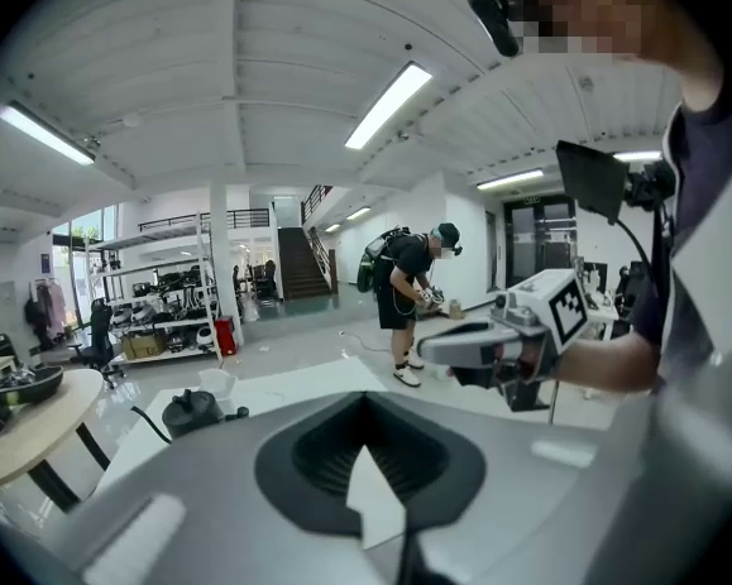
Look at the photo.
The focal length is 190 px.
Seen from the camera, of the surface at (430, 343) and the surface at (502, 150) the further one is the surface at (502, 150).
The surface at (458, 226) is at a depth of 3.49 m.
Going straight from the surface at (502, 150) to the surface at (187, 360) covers 5.83 m.
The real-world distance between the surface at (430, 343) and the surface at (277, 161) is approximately 3.49 m.
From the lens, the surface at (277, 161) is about 2.52 m away.
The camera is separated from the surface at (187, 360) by 2.03 m.
